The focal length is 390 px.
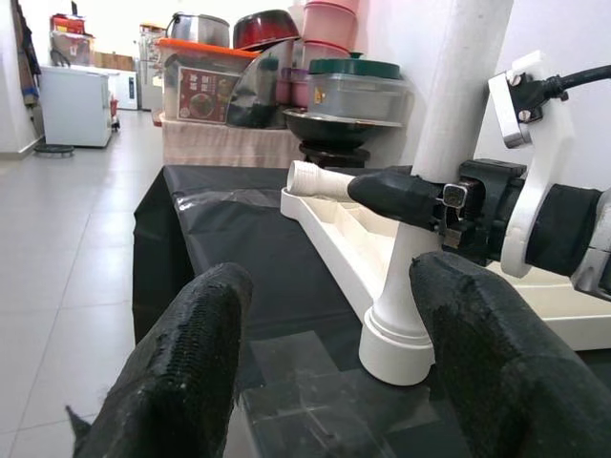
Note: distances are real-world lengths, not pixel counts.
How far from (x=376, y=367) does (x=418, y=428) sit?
0.157 ft

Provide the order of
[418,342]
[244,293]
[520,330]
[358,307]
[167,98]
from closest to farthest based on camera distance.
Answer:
1. [520,330]
2. [244,293]
3. [418,342]
4. [358,307]
5. [167,98]

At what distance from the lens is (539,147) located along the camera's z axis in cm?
20.4

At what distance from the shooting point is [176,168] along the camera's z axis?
75.8cm

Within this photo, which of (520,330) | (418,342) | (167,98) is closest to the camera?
(520,330)

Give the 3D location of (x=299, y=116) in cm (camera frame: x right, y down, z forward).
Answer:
(-3.5, -36.5, 128.0)

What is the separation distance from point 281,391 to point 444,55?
23.6 centimetres

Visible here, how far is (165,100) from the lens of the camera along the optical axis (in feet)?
4.61

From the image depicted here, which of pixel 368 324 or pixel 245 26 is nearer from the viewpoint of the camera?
pixel 368 324

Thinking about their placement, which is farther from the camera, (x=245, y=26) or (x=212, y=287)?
(x=245, y=26)

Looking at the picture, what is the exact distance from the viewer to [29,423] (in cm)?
97.1

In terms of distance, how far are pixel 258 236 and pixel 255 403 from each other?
26.8cm

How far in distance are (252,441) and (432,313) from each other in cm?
19.1

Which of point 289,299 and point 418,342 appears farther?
point 289,299

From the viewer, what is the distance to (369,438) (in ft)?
0.77

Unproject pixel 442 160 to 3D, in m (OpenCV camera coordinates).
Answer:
(0.078, -0.039, 0.228)

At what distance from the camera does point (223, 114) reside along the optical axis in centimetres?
144.5

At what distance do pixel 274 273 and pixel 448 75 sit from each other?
0.859 feet

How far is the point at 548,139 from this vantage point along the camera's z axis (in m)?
0.20

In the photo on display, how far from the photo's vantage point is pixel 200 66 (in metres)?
1.36

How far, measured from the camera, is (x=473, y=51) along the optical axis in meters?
0.21

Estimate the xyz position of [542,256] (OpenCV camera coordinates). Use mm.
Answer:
(124, 15, 207)

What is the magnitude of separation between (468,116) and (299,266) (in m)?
0.26
